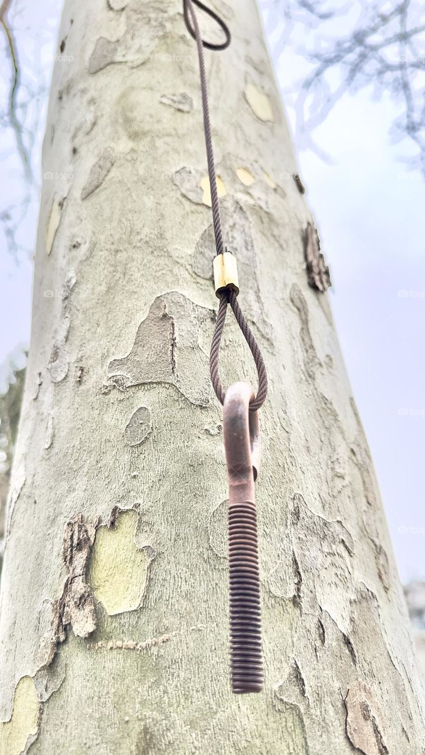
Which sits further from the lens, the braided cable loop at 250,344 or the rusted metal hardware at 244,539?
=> Of the rusted metal hardware at 244,539 and the braided cable loop at 250,344, the camera is farther from the braided cable loop.
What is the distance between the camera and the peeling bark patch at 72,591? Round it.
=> The estimated depth of the peeling bark patch at 72,591 from the camera is 30 cm.
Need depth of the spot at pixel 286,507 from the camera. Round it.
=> The distance from the camera to the spot at pixel 286,507 is 31 cm.
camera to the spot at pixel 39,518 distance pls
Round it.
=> Looking through the camera, the spot at pixel 39,518 is about 33 cm away.
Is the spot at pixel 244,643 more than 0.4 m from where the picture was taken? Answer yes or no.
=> No
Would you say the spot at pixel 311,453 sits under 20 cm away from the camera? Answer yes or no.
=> No
